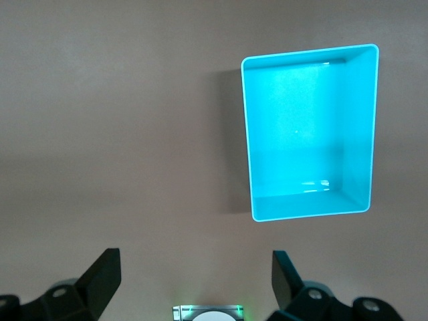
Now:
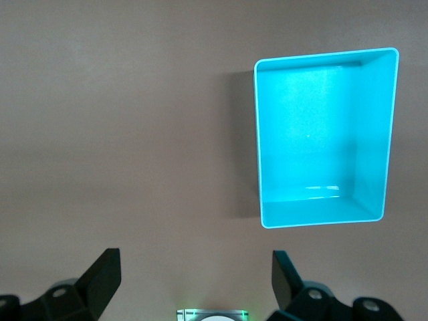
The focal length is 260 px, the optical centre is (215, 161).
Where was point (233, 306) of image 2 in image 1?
[229, 301]
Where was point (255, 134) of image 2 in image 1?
[244, 130]
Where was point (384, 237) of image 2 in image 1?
[372, 228]
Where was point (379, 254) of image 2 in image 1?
[368, 246]
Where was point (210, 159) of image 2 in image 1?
[201, 156]
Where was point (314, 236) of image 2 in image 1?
[305, 229]
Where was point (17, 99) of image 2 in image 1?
[10, 100]
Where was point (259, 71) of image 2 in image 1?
[246, 69]
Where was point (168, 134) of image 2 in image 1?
[160, 132]
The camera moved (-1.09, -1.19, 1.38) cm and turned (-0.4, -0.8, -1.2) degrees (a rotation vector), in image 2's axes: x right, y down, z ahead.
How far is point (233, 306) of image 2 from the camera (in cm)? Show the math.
Match in image 1: (229, 301)
Lens distortion: small
Corrected for the turn = (229, 301) rotated by (0.4, 0.8, 1.2) degrees = (230, 299)
Disparity in y = 299 - 306 = -7 px, too small to triangulate
Estimated depth ≈ 69.6 cm
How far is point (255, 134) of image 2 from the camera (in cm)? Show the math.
Match in image 1: (244, 130)
Lens distortion: small
Corrected for the turn = (244, 130) rotated by (0.4, 0.8, 1.2) degrees = (248, 129)
Disparity in x = 248 - 255 = -7 px, too small to triangulate
Estimated depth ≈ 57.0 cm
